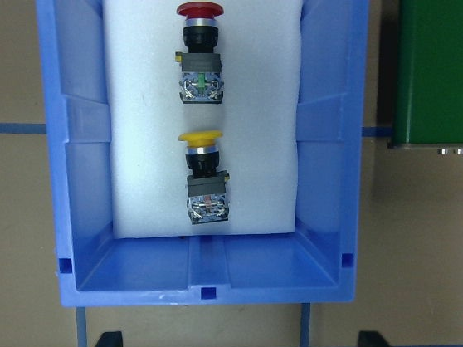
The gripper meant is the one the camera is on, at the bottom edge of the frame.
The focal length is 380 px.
(1) The white foam located at (258, 47), left of the hand or right of it? Use a full sentence.
Solution: In this image, the white foam located at (258, 47) sits on the gripper's right.
(2) Is the white foam located at (258, 47) still farther away than 40 cm along the line the tool tip is pointing?
Solution: no
